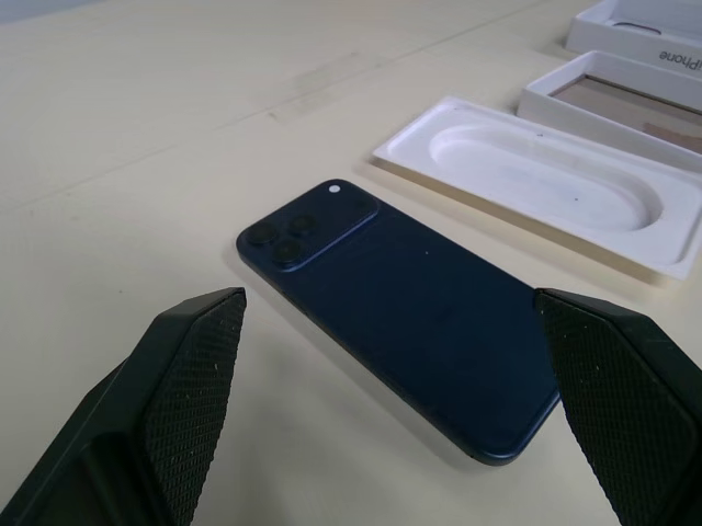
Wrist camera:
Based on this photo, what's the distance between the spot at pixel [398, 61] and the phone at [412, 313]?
around 25.1 cm
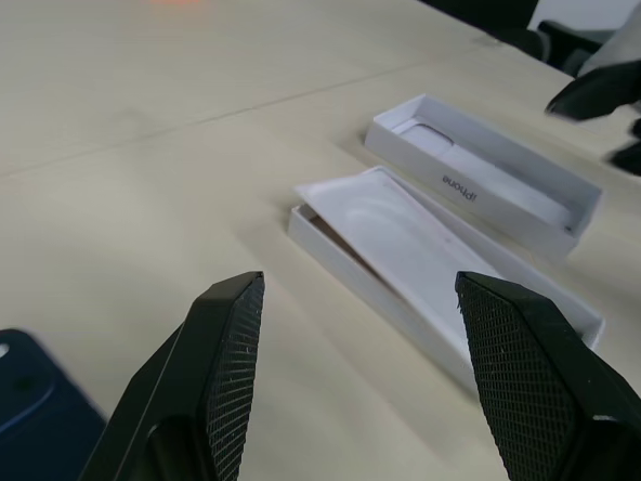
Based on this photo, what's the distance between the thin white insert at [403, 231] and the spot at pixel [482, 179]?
around 11.7 cm
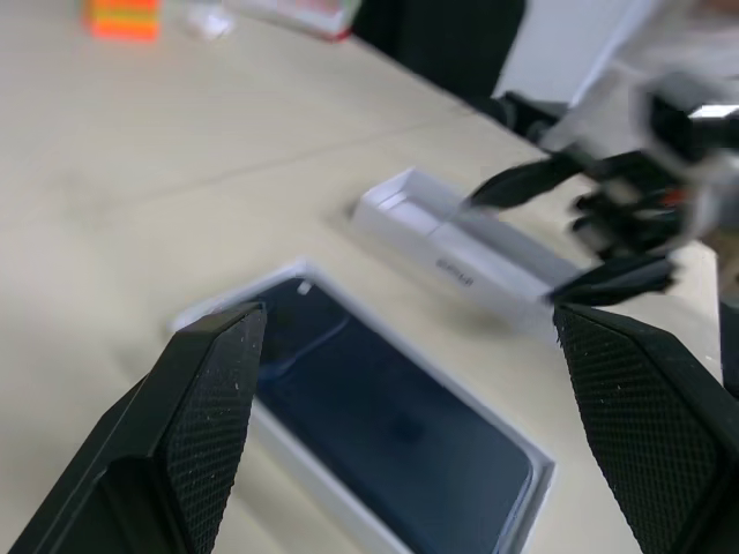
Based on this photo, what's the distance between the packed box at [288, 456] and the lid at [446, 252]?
around 18.6 cm
